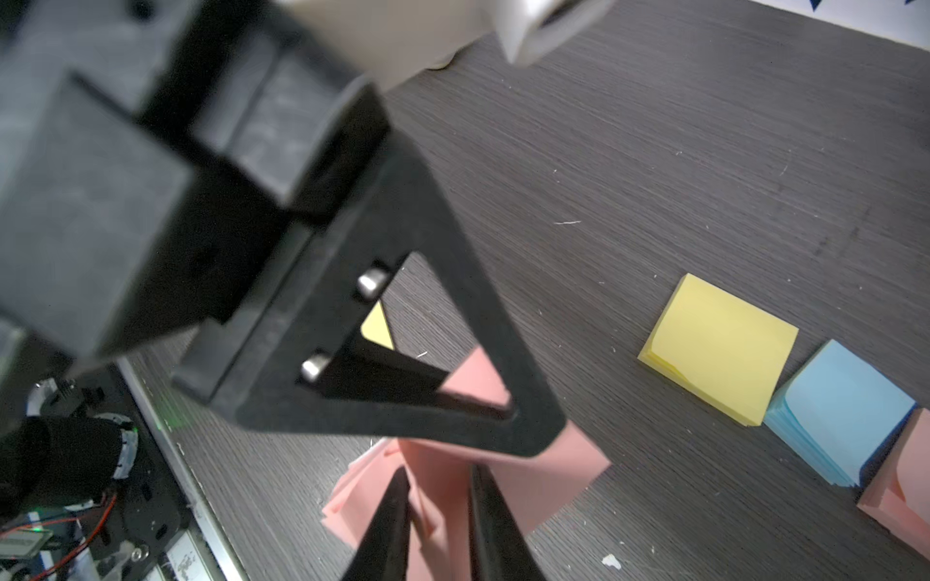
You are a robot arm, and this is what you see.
Q: For the next grasp on the curled pink page at pixel (540, 482), shift left or shift right?
(1) right
(2) left
A: 1
